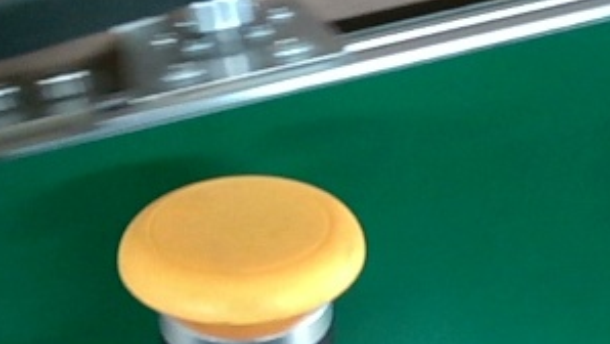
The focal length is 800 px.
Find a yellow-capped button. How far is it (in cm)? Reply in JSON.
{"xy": [238, 256], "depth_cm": 12.6}
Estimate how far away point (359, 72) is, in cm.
17.4
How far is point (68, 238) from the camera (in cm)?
17.3
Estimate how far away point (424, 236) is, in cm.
19.3
